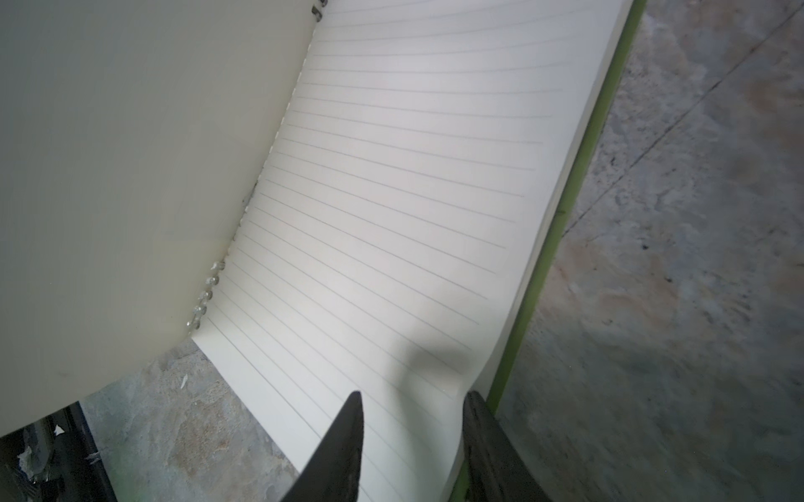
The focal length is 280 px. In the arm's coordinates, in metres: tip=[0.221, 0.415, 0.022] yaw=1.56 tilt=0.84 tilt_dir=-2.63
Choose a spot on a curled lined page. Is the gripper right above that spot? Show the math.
Curled lined page: at (383, 252)
Spot straight below the gripper: (431, 398)
Error right in the image ≈ -0.020 m
Error up in the image ≈ 0.055 m
Image right, in the arm's axes = (cos(yaw), sin(yaw)) = (cos(1.56), sin(1.56)) = (0.011, 1.000)
Image up, in the arm's axes = (-sin(yaw), cos(yaw)) = (-1.000, 0.011)
Move = error right × image right + error up × image up = -0.020 × (0.011, 1.000) + 0.055 × (-1.000, 0.011) = (-0.055, -0.019) m
New position = tip + move = (0.221, 0.415) + (-0.055, -0.019) = (0.166, 0.396) m
Length of the move = √((-0.055)² + (-0.019)²) = 0.058 m
Lined up (within 0.02 m)? 0.058 ≥ 0.02, so no
